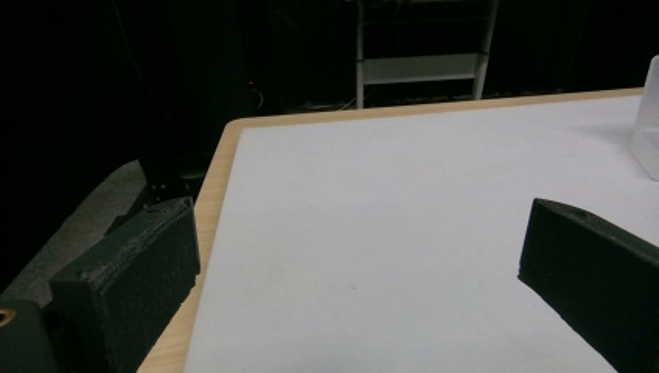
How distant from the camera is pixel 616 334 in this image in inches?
2.85

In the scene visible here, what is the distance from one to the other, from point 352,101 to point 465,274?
64.56 inches

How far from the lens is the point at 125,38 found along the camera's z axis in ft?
3.69

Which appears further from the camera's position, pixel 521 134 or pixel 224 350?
pixel 521 134

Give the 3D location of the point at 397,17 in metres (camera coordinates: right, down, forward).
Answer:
(0.337, -0.819, 1.632)

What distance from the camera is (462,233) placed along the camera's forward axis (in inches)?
9.99

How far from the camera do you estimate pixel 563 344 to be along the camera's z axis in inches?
6.95

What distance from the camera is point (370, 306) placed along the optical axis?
0.666ft

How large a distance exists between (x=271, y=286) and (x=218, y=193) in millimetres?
144

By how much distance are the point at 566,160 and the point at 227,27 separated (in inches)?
45.21

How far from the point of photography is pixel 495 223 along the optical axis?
262 mm

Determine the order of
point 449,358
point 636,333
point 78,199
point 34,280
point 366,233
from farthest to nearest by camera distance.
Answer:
1. point 78,199
2. point 34,280
3. point 366,233
4. point 449,358
5. point 636,333

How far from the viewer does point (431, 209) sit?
282mm

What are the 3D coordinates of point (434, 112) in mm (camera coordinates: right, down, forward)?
(147, -101, 465)

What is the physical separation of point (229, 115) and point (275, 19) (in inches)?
20.83

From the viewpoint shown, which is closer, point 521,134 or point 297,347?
point 297,347

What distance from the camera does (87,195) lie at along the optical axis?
1335 mm

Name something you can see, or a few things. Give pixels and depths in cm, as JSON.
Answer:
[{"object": "case", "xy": [650, 117], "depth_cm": 33.7}]
